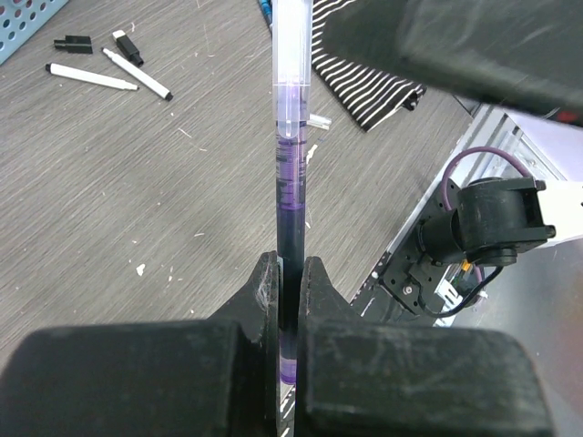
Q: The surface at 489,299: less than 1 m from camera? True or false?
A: true
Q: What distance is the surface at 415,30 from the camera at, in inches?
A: about 2.7 in
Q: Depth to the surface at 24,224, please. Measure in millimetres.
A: about 310 mm
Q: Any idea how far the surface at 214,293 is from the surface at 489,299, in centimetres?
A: about 37.8 cm
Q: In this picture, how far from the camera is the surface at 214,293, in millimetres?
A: about 357 mm
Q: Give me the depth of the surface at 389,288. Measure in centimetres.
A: about 42.8 cm
